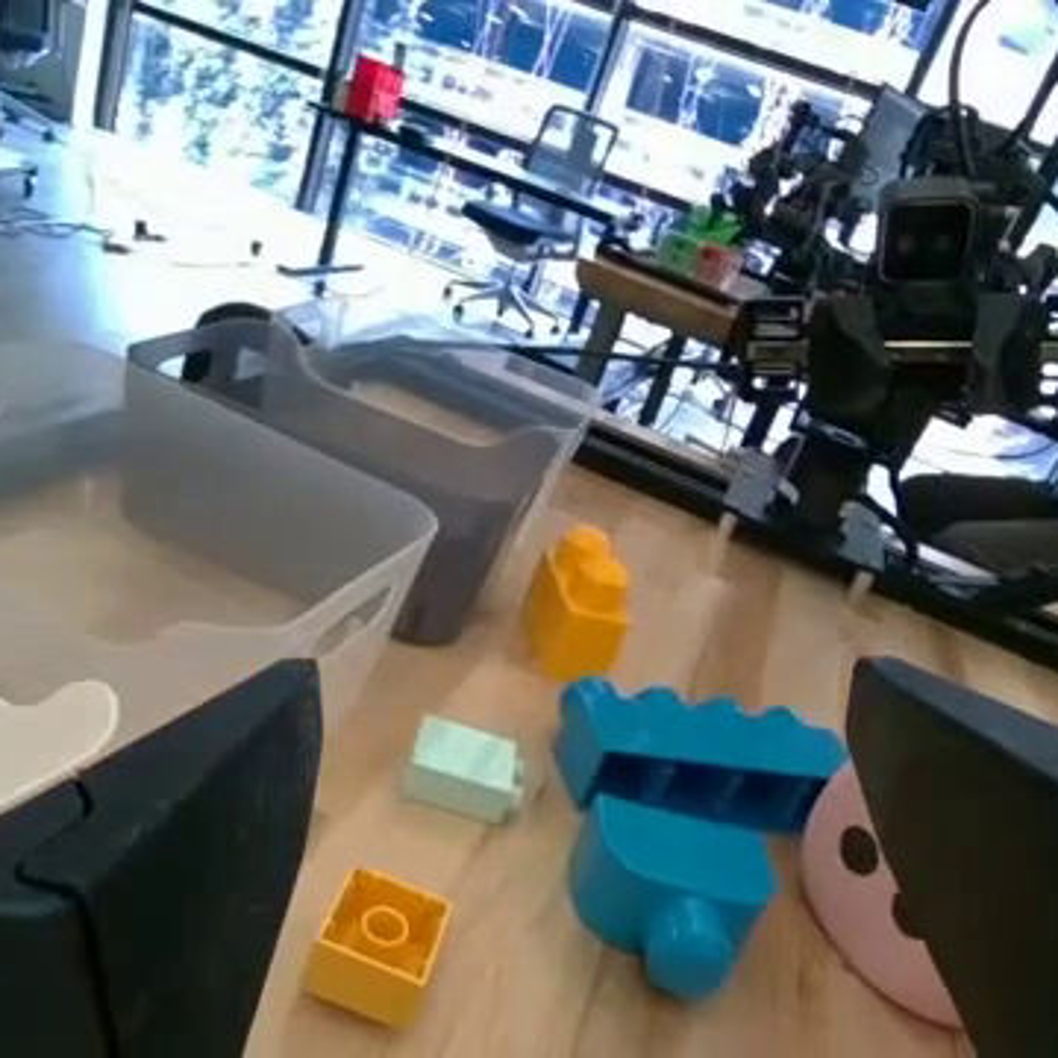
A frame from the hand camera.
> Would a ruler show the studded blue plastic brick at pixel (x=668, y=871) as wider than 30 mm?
Yes
